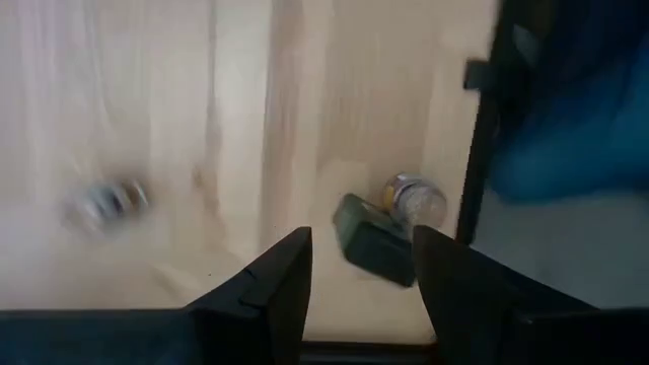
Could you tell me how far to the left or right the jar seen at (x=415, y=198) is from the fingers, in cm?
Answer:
Roughly 5.5 cm right.
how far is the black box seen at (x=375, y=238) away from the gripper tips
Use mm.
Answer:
About 111 mm from the black box seen at (x=375, y=238).
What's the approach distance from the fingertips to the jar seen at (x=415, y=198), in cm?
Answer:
The jar seen at (x=415, y=198) is 13.0 cm ahead.
